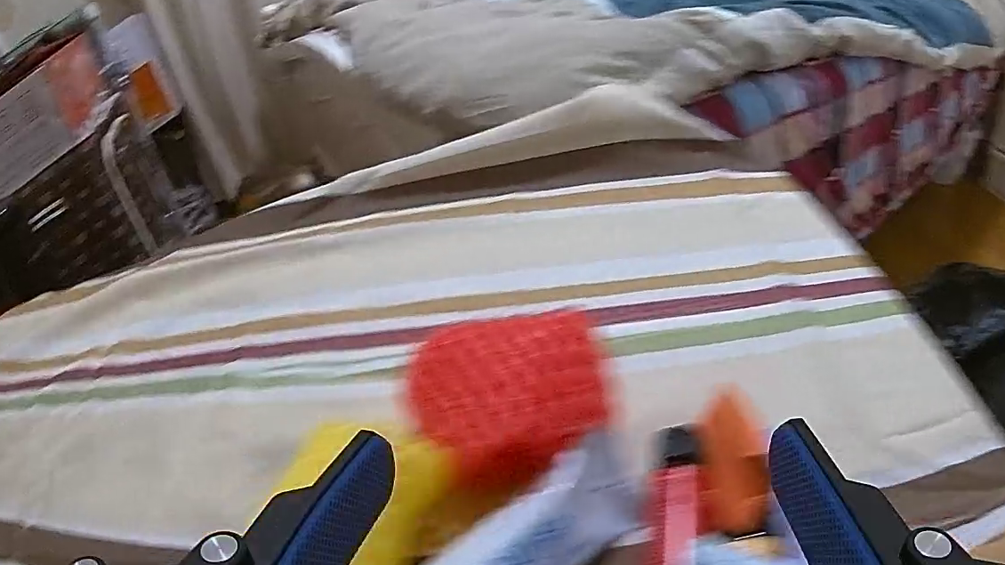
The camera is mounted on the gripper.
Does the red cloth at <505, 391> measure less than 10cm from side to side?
Yep
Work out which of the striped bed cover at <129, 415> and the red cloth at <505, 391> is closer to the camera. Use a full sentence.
Measured from the camera, the closer of the striped bed cover at <129, 415> and the red cloth at <505, 391> is the red cloth.
